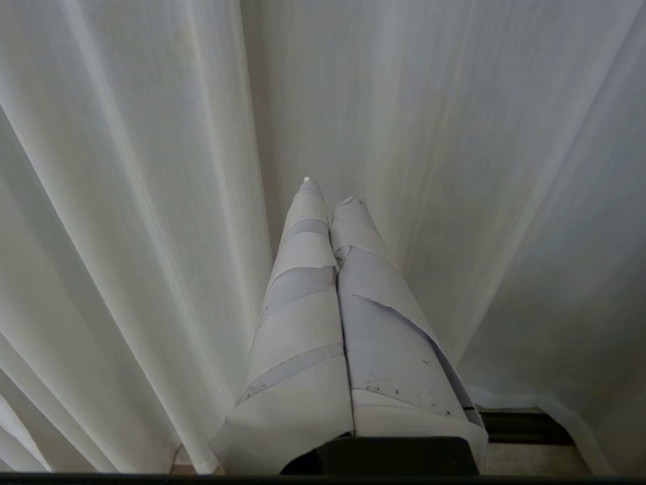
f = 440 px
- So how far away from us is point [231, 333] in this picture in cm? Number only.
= 73.8
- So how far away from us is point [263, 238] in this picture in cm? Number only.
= 57.4
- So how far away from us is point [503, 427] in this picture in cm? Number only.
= 93.8
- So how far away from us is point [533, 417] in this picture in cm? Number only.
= 93.8
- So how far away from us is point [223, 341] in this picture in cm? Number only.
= 75.3
